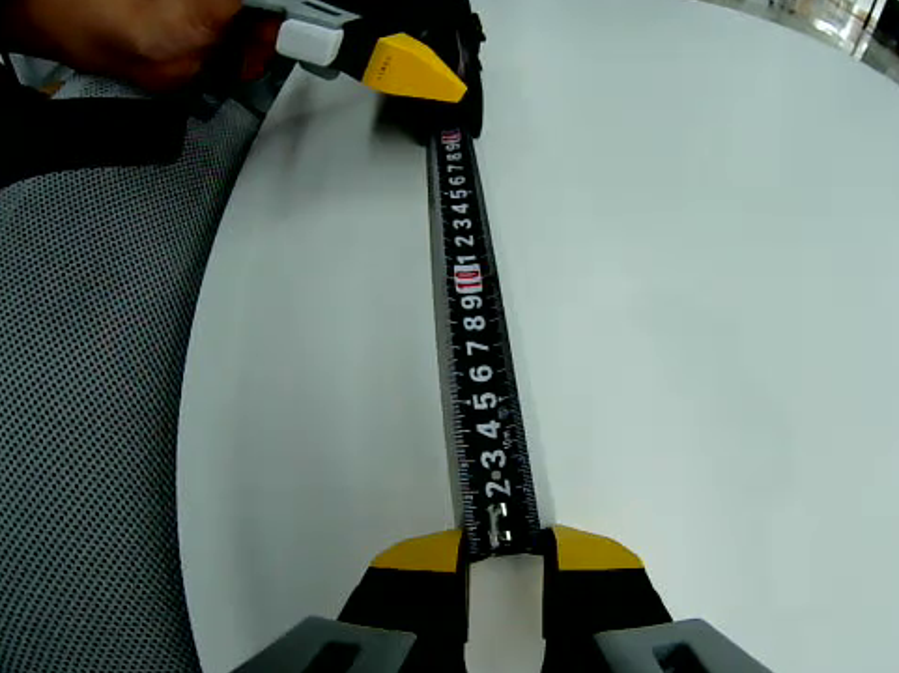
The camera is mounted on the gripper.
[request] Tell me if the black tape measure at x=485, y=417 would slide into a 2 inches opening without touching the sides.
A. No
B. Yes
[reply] B. Yes
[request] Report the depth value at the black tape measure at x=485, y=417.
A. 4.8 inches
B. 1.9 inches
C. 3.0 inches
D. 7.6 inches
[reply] A. 4.8 inches
